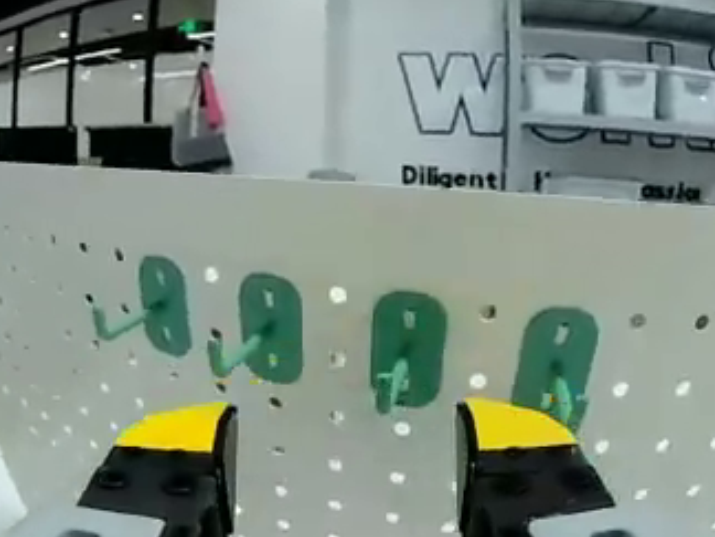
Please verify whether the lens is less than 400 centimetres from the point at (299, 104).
yep
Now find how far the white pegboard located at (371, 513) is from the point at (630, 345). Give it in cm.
12.6 centimetres
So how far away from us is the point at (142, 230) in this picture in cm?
18.0 centimetres
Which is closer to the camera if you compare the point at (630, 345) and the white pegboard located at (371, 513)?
the point at (630, 345)
